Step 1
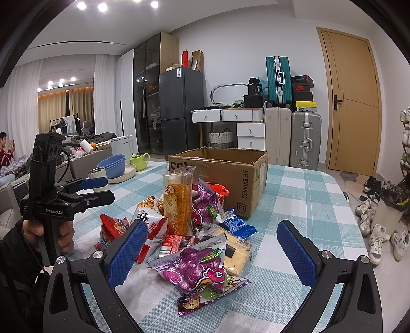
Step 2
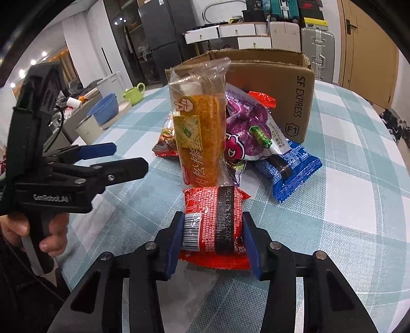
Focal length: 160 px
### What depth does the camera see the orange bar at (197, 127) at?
approximately 12.8 centimeters

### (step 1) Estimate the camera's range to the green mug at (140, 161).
approximately 97.0 centimeters

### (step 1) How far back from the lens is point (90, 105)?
approximately 270.7 centimeters

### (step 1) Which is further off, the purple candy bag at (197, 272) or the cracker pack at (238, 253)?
the cracker pack

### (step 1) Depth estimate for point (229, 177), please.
approximately 30.2 centimeters

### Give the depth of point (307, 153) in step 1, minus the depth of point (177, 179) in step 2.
142.5 centimeters

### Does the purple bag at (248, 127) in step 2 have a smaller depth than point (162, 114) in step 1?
yes

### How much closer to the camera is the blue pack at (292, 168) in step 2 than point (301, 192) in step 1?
26.1 centimeters

